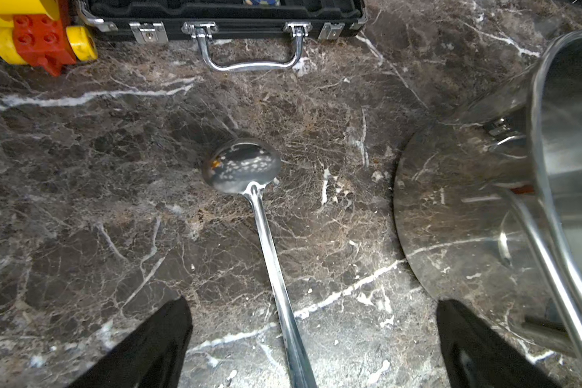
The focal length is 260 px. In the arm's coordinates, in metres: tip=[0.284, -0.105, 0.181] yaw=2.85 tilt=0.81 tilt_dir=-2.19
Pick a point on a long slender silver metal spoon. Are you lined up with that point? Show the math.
Long slender silver metal spoon: at (267, 244)
Where the gripper would land if lowered vertically: (256, 271)
Offset right in the image ≈ 0.009 m
Offset up in the image ≈ 0.023 m
Image right, in the arm's axes = (cos(yaw), sin(yaw)) = (cos(2.85), sin(2.85)) = (-0.958, 0.287)
Image up, in the arm's axes = (-sin(yaw), cos(yaw)) = (-0.287, -0.958)
Move = offset right × image right + offset up × image up = 0.009 × (-0.958, 0.287) + 0.023 × (-0.287, -0.958) = (-0.015, -0.019) m
Target = tip + move = (0.284, -0.105) + (-0.015, -0.019) = (0.269, -0.124) m
Length of the move = √((-0.015)² + (-0.019)²) = 0.024 m
Lined up (within 0.02 m)? 0.024 ≥ 0.02, so no
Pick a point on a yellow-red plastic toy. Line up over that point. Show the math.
Yellow-red plastic toy: at (20, 3)
Where the gripper would land if lowered vertically: (256, 271)
Offset right in the image ≈ -0.188 m
Offset up in the image ≈ 0.183 m
Image right, in the arm's axes = (cos(yaw), sin(yaw)) = (cos(2.85), sin(2.85)) = (-0.958, 0.287)
Image up, in the arm's axes = (-sin(yaw), cos(yaw)) = (-0.287, -0.958)
Move = offset right × image right + offset up × image up = -0.188 × (-0.958, 0.287) + 0.183 × (-0.287, -0.958) = (0.128, -0.229) m
Target = tip + move = (0.284, -0.105) + (0.128, -0.229) = (0.412, -0.334) m
Length of the move = √(0.128² + (-0.229)²) = 0.262 m
Lined up to begin with (within 0.02 m)? 0.262 ≥ 0.02, so no
